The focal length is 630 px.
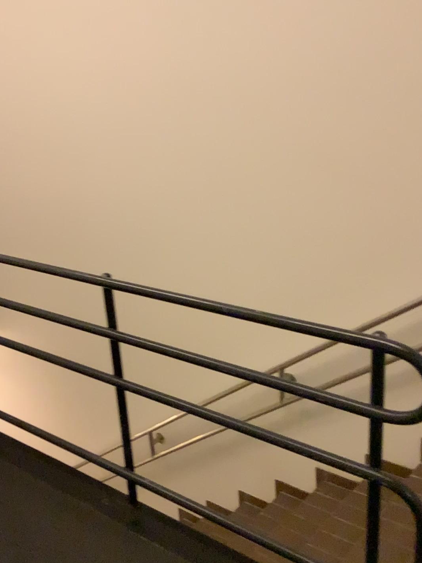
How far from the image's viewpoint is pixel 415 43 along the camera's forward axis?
2359mm

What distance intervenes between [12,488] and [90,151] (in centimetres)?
199

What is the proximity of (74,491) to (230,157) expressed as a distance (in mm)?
1673

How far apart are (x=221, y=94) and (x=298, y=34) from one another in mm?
481

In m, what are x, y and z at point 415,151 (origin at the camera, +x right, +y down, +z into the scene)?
(0.79, -0.50, 2.48)

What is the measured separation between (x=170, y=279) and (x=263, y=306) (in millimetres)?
648

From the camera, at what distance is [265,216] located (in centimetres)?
304

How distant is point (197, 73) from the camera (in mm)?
3039

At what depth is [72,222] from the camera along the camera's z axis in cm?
400

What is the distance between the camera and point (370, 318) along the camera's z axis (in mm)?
2886

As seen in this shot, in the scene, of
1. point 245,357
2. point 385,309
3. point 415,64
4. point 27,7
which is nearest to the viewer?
point 415,64

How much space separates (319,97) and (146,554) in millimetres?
1895

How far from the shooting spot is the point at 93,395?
14.5 ft

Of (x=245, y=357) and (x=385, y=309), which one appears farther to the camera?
(x=245, y=357)

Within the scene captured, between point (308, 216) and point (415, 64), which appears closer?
point (415, 64)

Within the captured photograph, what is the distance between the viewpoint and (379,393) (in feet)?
4.77

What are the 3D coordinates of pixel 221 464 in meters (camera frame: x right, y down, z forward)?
(0.06, 1.11, 3.78)

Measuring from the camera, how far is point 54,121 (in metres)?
3.80

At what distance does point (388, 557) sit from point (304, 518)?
0.80 meters

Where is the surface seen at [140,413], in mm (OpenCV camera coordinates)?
(-456, 859, 4068)

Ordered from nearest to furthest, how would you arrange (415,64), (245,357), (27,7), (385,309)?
(415,64), (385,309), (245,357), (27,7)

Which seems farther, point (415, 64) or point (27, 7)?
point (27, 7)

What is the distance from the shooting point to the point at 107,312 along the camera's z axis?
2010mm
